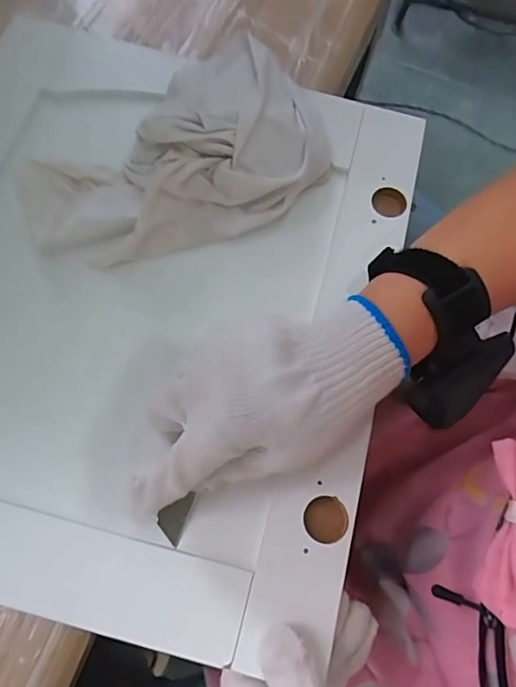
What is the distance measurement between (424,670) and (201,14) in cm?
53.5

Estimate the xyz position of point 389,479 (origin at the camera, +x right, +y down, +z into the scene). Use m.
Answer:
(0.115, 0.120, 0.432)

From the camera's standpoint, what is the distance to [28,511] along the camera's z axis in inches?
10.76

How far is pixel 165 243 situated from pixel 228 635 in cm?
23.5

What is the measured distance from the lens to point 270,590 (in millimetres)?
267

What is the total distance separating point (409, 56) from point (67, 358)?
4.934ft

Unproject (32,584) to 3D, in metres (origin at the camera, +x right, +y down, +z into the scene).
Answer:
(-0.119, 0.126, 0.258)

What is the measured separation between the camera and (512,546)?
243 mm

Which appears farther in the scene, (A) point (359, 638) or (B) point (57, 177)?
(B) point (57, 177)

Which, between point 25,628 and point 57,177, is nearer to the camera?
point 25,628

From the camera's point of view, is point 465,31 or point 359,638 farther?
point 465,31

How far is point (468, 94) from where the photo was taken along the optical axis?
142.3 centimetres

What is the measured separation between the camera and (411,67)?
4.631 ft

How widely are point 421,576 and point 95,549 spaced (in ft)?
0.753

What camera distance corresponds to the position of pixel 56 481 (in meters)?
0.284

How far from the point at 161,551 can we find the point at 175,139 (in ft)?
0.817

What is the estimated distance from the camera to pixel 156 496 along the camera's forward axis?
0.266m

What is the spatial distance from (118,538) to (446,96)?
152.3 cm

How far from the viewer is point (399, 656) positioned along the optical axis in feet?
1.126

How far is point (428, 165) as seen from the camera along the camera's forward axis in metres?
1.357

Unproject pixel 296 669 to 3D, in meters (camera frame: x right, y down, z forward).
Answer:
(0.019, 0.159, 0.239)

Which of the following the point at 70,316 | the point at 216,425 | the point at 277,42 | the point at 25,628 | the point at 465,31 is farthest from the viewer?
the point at 465,31

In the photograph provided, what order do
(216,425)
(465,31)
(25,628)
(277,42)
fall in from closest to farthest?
1. (216,425)
2. (25,628)
3. (277,42)
4. (465,31)
